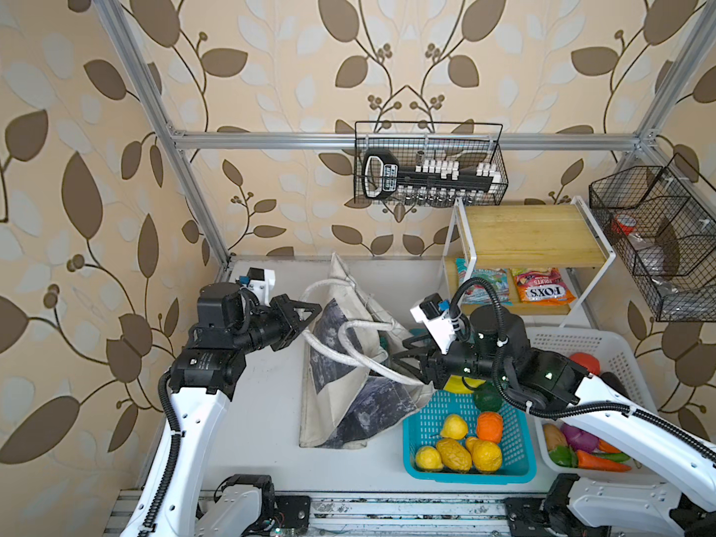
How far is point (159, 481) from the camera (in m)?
0.413
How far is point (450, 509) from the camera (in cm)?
76.7
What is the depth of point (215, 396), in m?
0.472
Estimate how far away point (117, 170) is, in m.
0.783
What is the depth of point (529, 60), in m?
0.809
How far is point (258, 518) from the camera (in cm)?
64.7
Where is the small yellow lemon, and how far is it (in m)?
(428, 458), 0.781 m
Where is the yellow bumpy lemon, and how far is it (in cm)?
(452, 454), 79.2 cm
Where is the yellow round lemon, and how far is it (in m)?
(487, 456), 0.775 m
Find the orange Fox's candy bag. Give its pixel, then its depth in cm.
(537, 286), 90.6 cm
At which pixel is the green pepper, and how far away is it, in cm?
(564, 455), 78.6 cm
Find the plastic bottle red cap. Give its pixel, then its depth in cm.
(647, 251), 71.5 cm
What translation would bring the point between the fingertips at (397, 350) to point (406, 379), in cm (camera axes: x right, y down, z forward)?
1.6, 5.4, 0.7
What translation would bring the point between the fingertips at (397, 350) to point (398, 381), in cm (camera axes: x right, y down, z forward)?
0.2, 5.7, 0.7
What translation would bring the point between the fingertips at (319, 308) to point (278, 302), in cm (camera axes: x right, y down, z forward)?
-5.3, -1.3, -9.3
